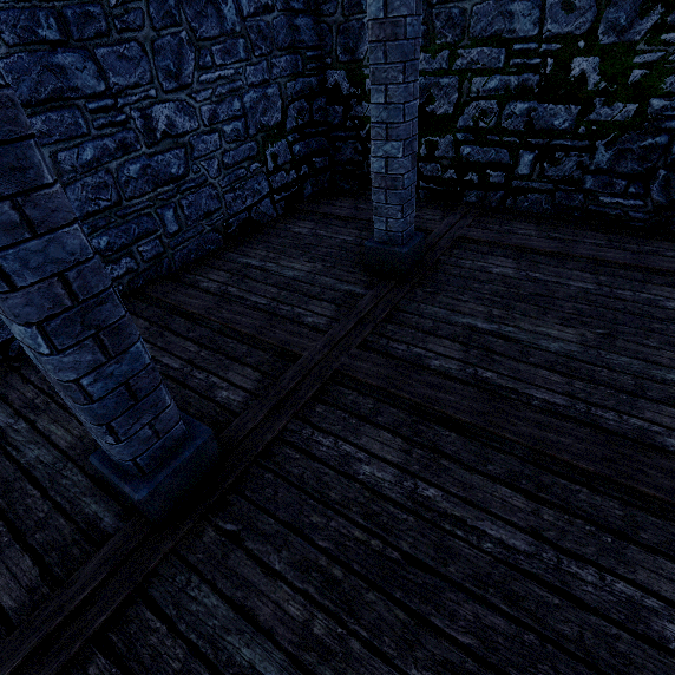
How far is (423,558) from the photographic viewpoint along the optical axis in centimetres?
206

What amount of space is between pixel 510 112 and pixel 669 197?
224cm

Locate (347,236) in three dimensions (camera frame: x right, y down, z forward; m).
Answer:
(0.15, -1.46, 5.44)

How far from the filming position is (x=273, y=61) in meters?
5.39

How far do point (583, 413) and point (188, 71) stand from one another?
5398 millimetres

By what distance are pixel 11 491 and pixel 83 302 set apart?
75.5 inches

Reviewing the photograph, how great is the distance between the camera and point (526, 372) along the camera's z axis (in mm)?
3062

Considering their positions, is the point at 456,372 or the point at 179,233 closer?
the point at 456,372

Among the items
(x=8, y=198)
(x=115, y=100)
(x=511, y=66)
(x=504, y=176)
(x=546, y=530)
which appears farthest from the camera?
(x=504, y=176)

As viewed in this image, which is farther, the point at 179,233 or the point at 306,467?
the point at 179,233

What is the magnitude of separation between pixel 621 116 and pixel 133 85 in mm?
5612

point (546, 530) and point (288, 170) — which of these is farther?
point (288, 170)

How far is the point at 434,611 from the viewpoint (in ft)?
6.14

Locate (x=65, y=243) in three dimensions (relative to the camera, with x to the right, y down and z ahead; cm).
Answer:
(-108, -37, 151)

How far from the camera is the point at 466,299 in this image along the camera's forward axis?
13.0 ft

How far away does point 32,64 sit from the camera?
10.9 ft

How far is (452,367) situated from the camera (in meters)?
3.18

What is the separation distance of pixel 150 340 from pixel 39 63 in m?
2.62

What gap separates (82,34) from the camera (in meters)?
3.54

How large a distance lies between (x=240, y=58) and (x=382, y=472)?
542cm

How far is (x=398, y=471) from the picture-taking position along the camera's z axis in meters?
2.48

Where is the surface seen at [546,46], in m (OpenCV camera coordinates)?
(2.55, -3.53, 4.48)

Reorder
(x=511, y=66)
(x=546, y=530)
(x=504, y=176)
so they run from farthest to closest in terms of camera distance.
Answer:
(x=504, y=176)
(x=511, y=66)
(x=546, y=530)
